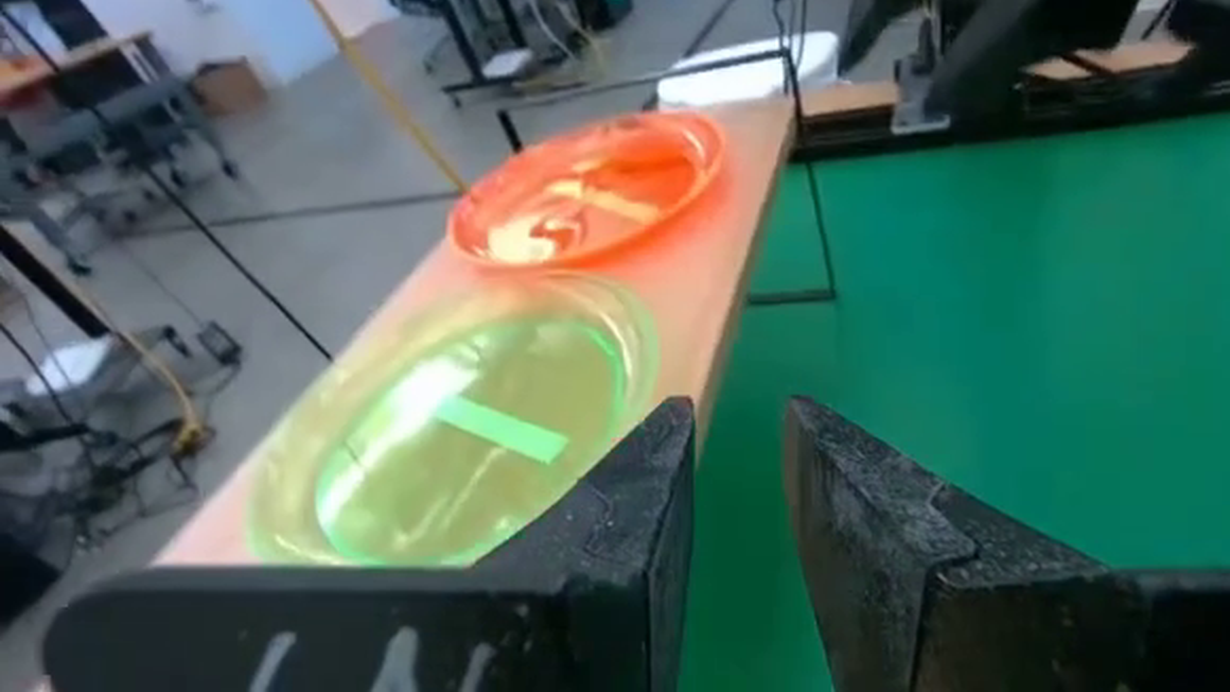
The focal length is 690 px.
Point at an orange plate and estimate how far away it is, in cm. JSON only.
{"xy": [582, 196], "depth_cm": 37.6}
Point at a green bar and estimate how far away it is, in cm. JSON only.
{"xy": [539, 444], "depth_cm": 24.9}
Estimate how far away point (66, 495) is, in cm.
191.0
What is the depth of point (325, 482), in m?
0.269
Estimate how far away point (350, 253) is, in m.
2.776
